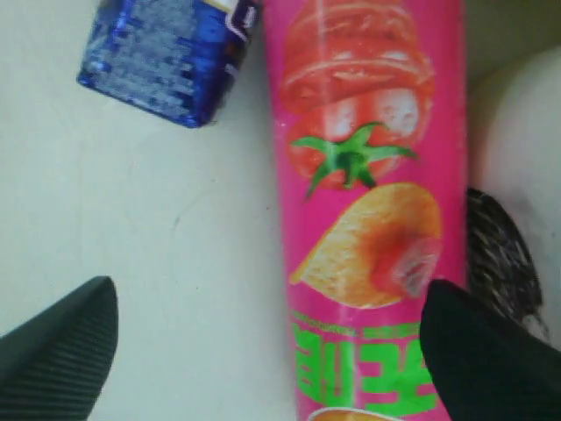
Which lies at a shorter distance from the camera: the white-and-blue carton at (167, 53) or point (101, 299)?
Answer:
point (101, 299)
